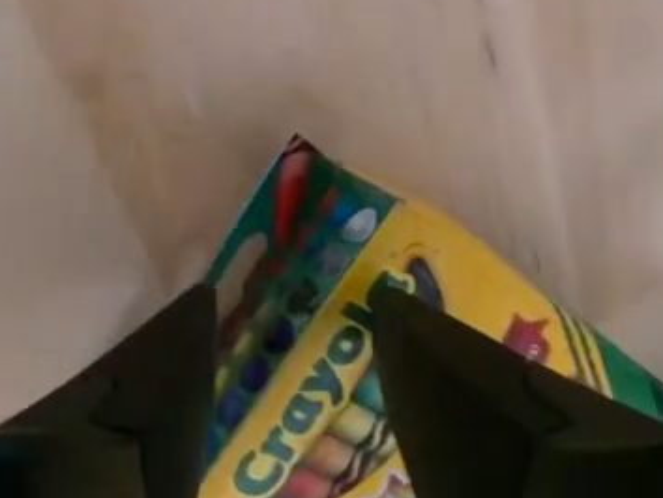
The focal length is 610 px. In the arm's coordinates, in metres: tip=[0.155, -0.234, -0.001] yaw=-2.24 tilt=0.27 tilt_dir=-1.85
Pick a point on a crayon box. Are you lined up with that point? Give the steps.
Crayon box: pixel (347, 352)
Going straight down, the gripper lands at: (298, 317)
Offset right in the picture ≈ 0.002 m
Offset up in the picture ≈ 0.000 m
Picture right, in the arm's axes = (cos(yaw), sin(yaw)) = (cos(-2.24), sin(-2.24)) = (-0.620, -0.784)
Picture up, in the arm's axes = (-sin(yaw), cos(yaw)) = (0.784, -0.620)
Move = offset right × picture right + offset up × picture up = 0.002 × (-0.620, -0.784) + 0.000 × (0.784, -0.620) = (-0.001, -0.002) m
Target = tip + move = (0.155, -0.234) + (-0.001, -0.002) = (0.154, -0.236) m
Distance to move = √((-0.001)² + (-0.002)²) = 0.002 m
Lined up (within 0.02 m)? 0.002 < 0.02, so yes
